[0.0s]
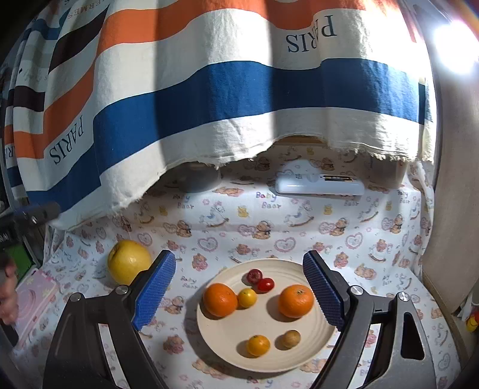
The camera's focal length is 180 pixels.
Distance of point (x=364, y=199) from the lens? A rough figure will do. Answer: 25 cm
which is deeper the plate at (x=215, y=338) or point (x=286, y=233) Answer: point (x=286, y=233)
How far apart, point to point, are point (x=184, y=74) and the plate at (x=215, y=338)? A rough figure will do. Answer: 33 cm
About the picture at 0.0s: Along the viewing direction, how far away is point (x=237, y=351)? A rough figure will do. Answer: 17 cm
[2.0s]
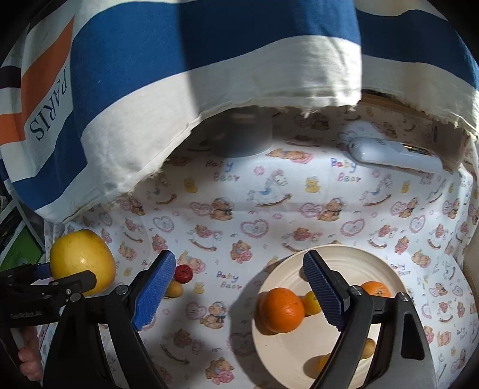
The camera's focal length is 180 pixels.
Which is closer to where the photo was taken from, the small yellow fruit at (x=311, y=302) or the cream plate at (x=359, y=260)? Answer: the small yellow fruit
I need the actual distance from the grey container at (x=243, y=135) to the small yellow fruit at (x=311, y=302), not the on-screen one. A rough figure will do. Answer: 19 cm
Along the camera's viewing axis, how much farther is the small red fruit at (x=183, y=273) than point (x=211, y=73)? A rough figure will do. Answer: 11 cm
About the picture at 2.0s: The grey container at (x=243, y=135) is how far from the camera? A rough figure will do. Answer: 18 cm
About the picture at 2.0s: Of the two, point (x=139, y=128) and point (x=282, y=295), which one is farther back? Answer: point (x=282, y=295)
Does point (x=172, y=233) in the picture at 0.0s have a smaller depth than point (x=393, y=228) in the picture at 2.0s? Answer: nope
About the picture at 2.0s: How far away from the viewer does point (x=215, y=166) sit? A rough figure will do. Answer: 19 cm
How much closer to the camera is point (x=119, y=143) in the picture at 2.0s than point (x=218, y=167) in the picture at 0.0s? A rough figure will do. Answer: 12 cm
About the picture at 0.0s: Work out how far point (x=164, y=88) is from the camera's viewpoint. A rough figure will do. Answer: 19 cm
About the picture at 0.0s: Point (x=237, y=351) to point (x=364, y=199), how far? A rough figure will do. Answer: 29 cm
